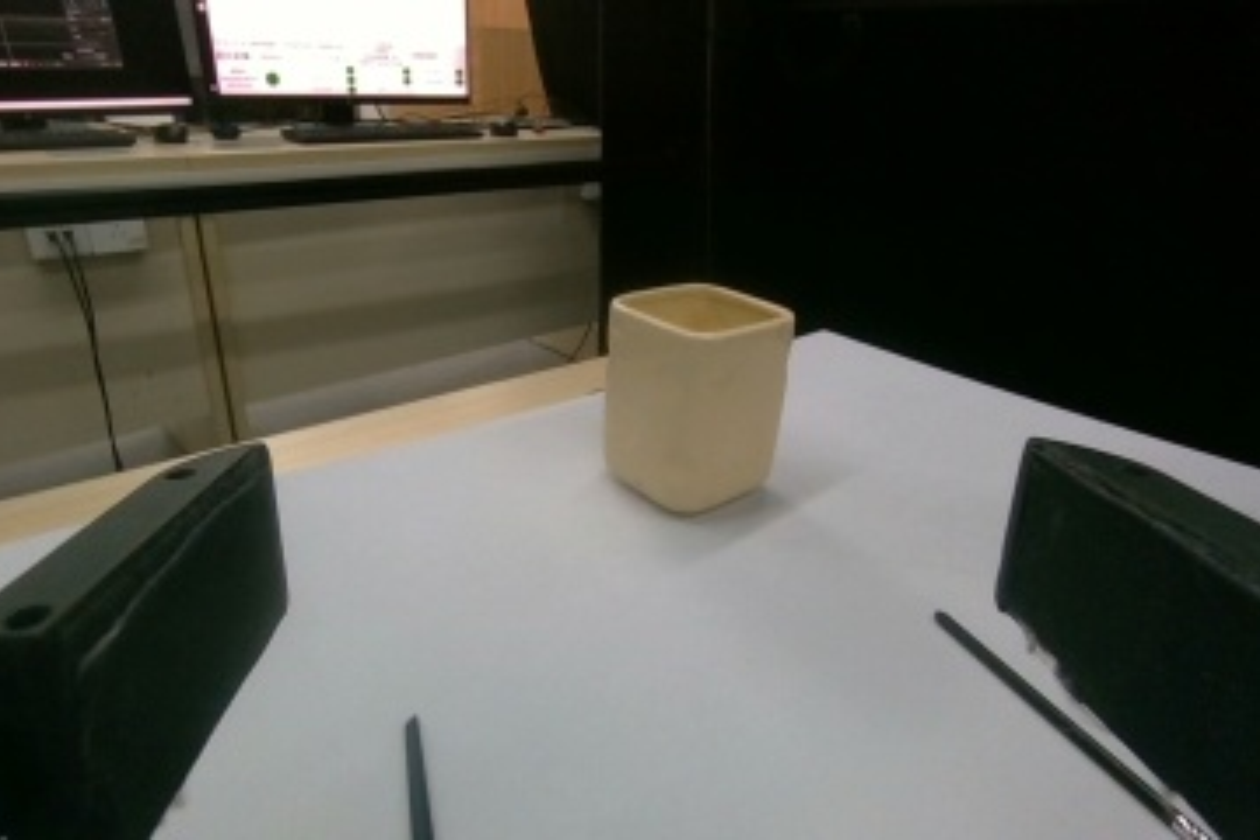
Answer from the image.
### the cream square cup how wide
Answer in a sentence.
In reality, the cream square cup is 9.8 centimetres wide.

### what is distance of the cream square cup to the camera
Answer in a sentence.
The cream square cup has a depth from the camera of 37.9 centimetres.

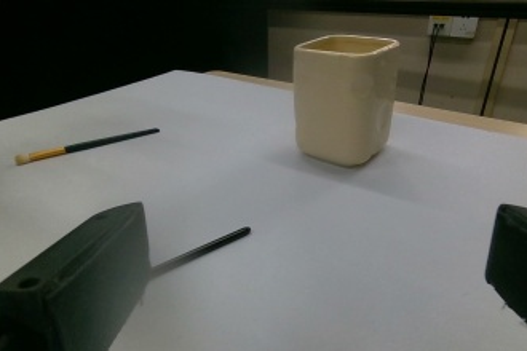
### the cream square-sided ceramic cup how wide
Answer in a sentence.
In reality, the cream square-sided ceramic cup is 9.7 centimetres wide.

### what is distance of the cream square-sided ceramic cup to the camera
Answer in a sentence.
The cream square-sided ceramic cup has a depth from the camera of 29.0 centimetres.

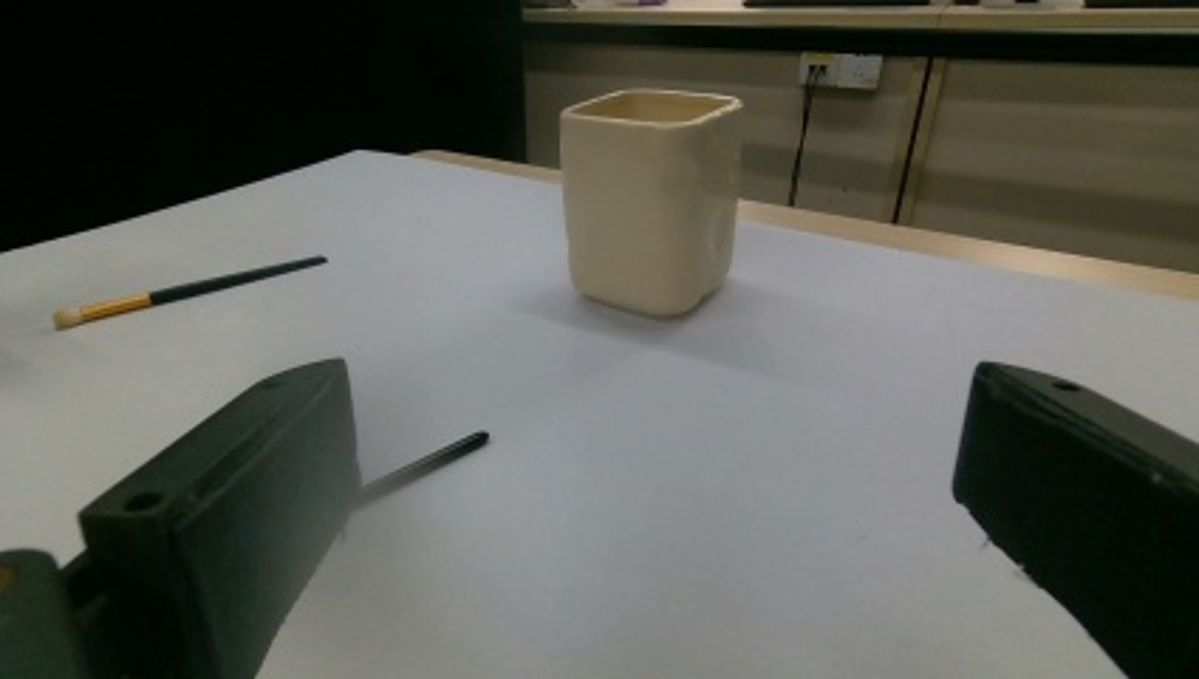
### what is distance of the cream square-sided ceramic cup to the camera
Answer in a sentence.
The cream square-sided ceramic cup has a depth from the camera of 29.5 centimetres.

